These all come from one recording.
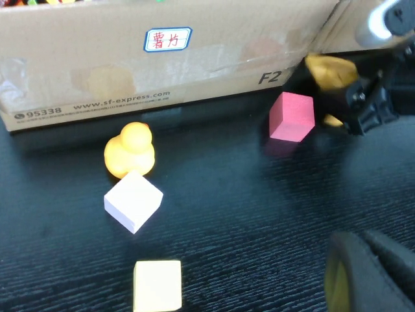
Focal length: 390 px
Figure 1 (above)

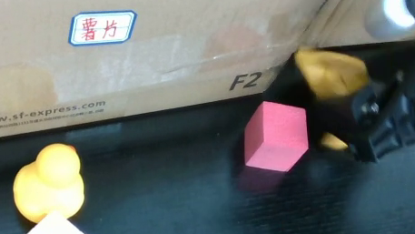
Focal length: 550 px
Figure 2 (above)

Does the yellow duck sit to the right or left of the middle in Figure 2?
left
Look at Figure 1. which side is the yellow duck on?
left
